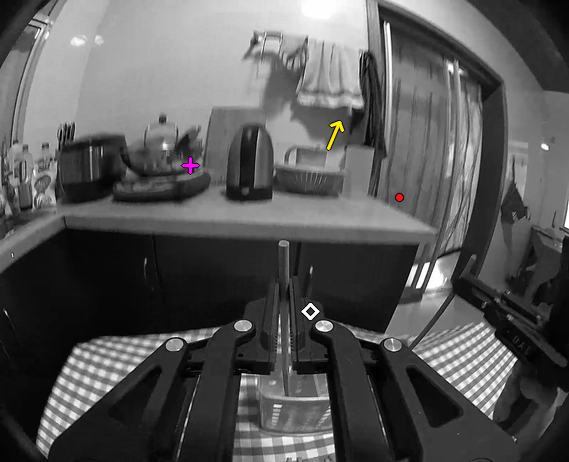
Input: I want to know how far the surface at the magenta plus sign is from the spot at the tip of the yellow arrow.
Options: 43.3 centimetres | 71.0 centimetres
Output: 71.0 centimetres
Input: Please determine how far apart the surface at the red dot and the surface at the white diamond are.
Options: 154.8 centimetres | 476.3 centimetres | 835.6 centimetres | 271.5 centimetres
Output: 154.8 centimetres
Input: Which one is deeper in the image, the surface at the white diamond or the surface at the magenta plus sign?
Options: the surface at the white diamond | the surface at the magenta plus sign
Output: the surface at the magenta plus sign
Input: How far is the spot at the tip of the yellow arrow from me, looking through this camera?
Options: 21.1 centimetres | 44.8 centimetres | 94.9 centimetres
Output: 94.9 centimetres
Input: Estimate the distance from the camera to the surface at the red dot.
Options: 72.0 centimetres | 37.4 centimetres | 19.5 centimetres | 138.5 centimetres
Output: 138.5 centimetres
